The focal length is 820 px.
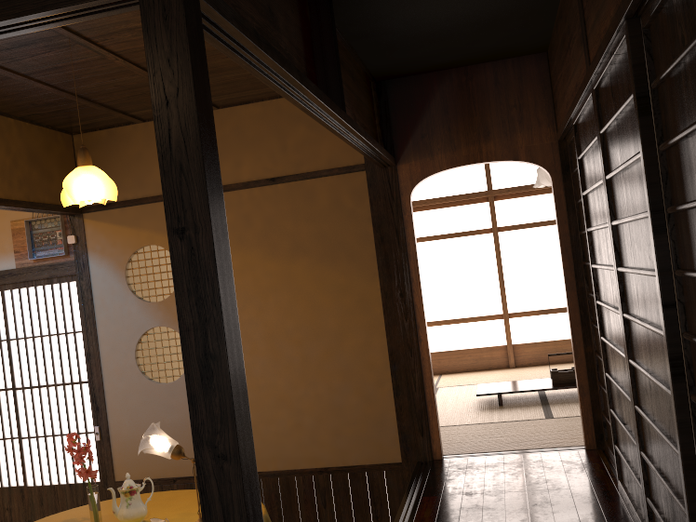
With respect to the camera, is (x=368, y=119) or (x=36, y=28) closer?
(x=36, y=28)

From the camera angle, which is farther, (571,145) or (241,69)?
(571,145)

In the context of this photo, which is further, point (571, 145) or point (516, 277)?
point (516, 277)

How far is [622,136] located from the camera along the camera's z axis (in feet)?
10.1

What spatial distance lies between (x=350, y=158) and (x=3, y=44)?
2491 mm

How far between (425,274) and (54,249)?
28.2 feet

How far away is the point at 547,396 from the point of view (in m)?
7.51

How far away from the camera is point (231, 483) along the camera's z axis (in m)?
1.77

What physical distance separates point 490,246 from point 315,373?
8542 mm

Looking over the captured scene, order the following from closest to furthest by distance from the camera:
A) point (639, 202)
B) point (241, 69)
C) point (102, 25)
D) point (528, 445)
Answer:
point (639, 202)
point (102, 25)
point (241, 69)
point (528, 445)

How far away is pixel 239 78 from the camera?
5109mm

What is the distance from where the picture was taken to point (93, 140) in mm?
6012

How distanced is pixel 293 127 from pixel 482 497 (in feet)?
9.03

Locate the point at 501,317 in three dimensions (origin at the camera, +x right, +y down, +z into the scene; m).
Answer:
(1.76, 0.66, 9.66)

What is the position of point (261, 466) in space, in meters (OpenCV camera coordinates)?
(-0.61, 1.46, 5.80)

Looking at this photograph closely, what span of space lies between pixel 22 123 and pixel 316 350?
2508 millimetres

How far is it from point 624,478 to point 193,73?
11.3ft

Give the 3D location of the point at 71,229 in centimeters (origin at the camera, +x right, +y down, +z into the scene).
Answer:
(-206, -24, 604)

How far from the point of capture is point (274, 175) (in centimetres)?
577

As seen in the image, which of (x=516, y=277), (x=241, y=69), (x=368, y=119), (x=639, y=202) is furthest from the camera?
(x=516, y=277)

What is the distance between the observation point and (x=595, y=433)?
212 inches

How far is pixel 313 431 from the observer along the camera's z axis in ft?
18.8

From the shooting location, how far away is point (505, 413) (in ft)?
22.8
